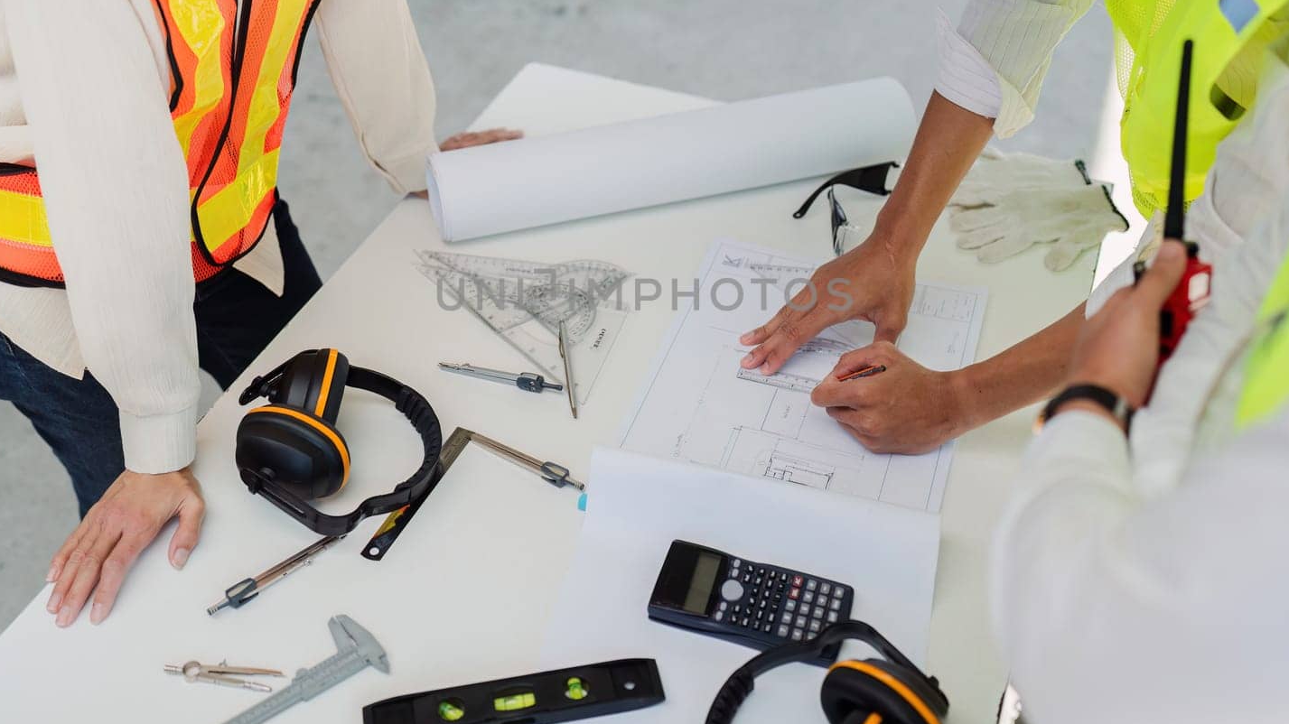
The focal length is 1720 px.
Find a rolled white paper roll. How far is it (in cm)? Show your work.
Pixel: (669, 157)
Opposite edges: (431, 200), (916, 118)
Span in the image = sqrt((916 - 431)^2 + (200 - 118)^2) = 492 px
Real span ≈ 50.2 cm
Depth = focal length * real span / span in the image = 1720 * 50.2 / 492 = 175.5 cm
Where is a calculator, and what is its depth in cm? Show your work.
Pixel: (744, 598)
Opposite edges: (656, 583), (850, 615)
Span in the image = sqrt((850 - 656)^2 + (615 - 583)^2) = 197 px
Real span ≈ 15.2 cm
Depth = focal length * real span / span in the image = 1720 * 15.2 / 197 = 132.7 cm
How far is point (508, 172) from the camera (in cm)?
170.5
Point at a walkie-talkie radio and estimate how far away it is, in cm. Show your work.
Pixel: (1173, 230)
Opposite edges: (1168, 357), (1188, 40)
Span in the image = sqrt((1188 - 1168)^2 + (357 - 40)^2) = 318 px
Real span ≈ 21.3 cm
Depth = focal length * real span / span in the image = 1720 * 21.3 / 318 = 115.2 cm
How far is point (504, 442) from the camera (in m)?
1.486
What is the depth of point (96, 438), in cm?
159.7
